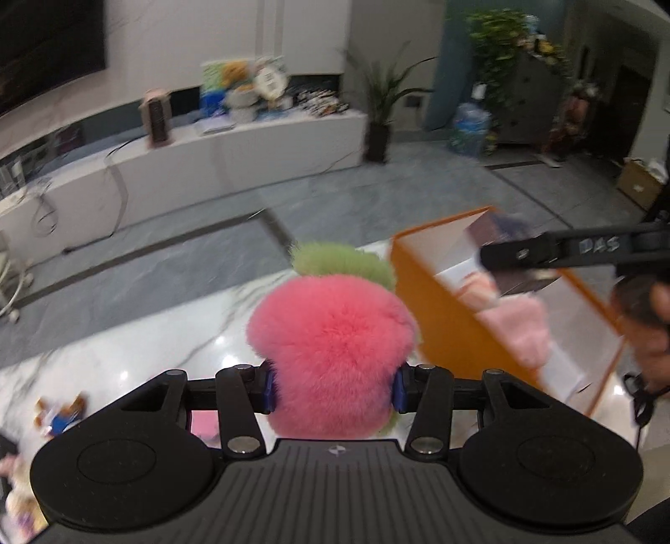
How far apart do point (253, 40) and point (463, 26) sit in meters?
1.495

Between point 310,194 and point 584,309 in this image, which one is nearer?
point 584,309

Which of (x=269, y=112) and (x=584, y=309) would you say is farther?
(x=269, y=112)

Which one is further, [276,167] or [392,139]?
[392,139]

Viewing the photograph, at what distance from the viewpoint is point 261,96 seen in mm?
1238

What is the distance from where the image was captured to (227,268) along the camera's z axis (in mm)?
1024

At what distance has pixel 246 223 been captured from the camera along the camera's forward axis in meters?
1.203

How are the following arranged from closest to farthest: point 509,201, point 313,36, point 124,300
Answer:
point 124,300, point 313,36, point 509,201

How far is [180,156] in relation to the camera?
1095 mm

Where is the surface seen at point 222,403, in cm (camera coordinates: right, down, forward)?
(-3.2, 3.4, 7.8)

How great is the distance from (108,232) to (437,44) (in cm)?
219.8

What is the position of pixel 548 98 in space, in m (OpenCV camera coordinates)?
(1.935, -1.676, 2.013)

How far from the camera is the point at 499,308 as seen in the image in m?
0.354

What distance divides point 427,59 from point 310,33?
2.742 feet

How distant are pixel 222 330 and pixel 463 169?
193.9 cm

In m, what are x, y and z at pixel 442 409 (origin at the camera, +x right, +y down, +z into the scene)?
(0.028, 0.034, 0.075)

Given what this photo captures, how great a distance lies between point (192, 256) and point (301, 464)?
44.11 inches

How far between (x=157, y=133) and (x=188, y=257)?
51.7 cm

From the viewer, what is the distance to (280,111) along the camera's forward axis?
4.304 ft

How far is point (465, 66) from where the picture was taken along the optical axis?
5.902 ft

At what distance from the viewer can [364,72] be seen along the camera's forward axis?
1.435 meters

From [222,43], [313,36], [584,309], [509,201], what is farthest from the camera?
[509,201]

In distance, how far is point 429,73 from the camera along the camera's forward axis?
5.649 feet
